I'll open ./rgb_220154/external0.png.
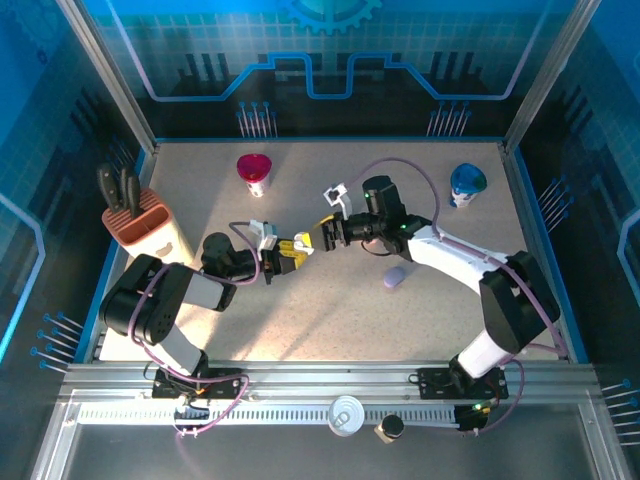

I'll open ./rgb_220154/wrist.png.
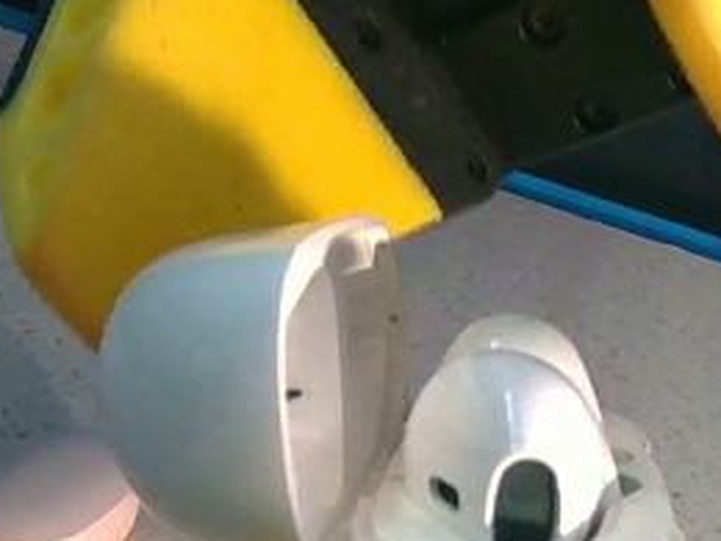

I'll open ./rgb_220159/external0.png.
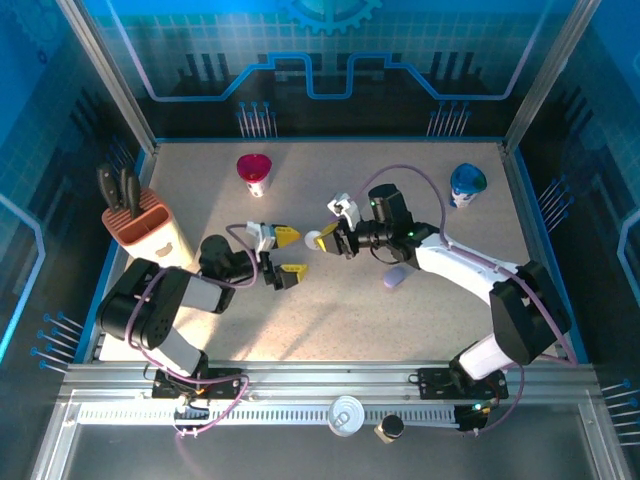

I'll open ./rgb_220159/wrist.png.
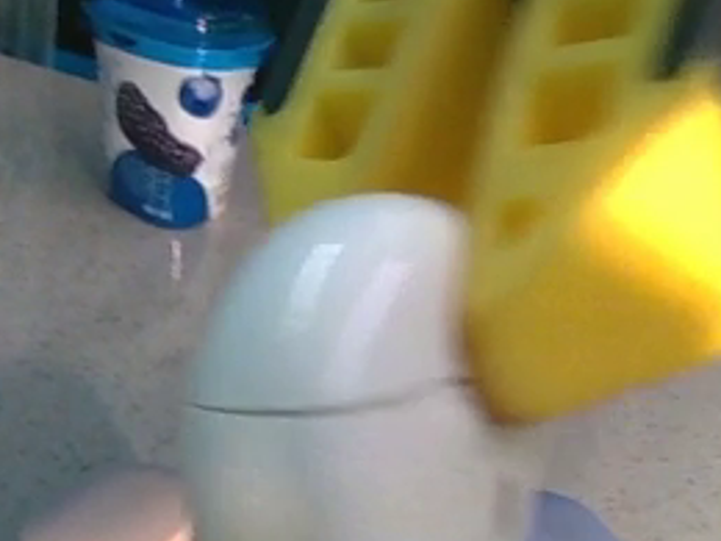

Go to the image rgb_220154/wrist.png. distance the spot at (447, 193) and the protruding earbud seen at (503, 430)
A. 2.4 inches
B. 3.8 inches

B

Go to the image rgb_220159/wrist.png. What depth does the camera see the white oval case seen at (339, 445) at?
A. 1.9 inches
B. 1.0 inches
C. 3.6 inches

C

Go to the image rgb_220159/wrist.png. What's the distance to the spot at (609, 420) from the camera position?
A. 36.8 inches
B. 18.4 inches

B

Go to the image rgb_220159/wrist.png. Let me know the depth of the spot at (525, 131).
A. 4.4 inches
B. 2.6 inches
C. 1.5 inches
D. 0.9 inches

A

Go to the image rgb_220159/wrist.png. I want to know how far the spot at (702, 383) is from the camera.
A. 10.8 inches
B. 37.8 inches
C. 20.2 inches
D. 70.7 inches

C

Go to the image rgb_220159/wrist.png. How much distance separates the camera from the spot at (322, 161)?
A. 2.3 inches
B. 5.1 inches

B

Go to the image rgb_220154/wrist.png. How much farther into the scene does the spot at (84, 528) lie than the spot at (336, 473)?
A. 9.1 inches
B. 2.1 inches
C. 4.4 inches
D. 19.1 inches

A

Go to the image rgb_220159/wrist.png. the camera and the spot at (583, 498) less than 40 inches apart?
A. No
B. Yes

B

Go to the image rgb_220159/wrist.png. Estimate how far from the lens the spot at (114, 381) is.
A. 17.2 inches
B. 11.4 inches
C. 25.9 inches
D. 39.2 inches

A

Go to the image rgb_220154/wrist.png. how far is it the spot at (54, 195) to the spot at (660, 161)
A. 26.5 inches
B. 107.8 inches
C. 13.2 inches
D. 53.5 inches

A

